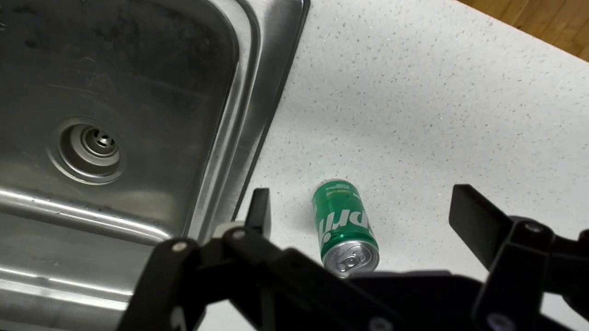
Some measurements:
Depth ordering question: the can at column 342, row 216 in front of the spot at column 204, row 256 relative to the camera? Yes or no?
no
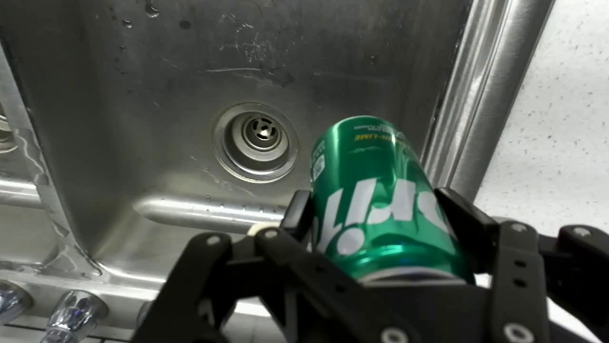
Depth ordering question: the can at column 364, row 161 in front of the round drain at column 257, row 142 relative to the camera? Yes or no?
yes
